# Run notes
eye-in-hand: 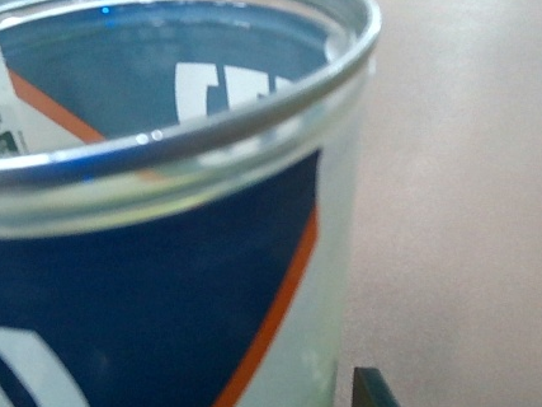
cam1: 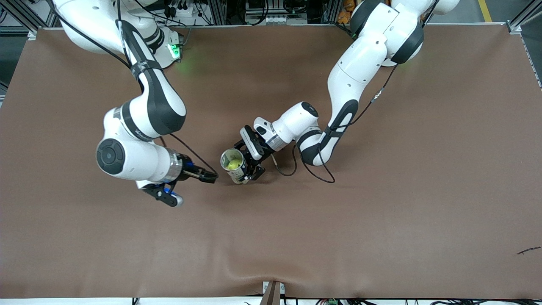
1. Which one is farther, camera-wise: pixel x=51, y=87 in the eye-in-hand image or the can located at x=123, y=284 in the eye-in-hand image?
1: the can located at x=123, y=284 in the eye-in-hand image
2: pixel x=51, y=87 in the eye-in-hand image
2
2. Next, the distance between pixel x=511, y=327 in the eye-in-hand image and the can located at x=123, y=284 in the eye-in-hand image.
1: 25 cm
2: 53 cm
1
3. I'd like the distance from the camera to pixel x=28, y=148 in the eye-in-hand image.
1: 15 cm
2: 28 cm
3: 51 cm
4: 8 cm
1
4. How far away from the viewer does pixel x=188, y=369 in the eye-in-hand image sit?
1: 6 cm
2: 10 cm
2
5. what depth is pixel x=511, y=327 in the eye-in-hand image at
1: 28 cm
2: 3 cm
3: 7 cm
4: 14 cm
1
